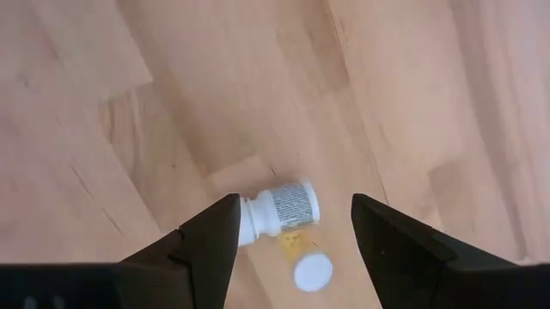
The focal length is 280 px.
Prompt: Tool tip moves 20 cm along its heading. Still short of the white-capped bottle @ (279, 209) afterwards?
Response: No.

Prompt: How do I reposition the tool tip sideways and up or down so it's aimed at the white-capped bottle @ (279, 209) (centimetres)? Reply in plain English.
Response: Before approaching the white-capped bottle @ (279, 209), the arm must first move 0.6 cm to the left and 4.9 cm down.

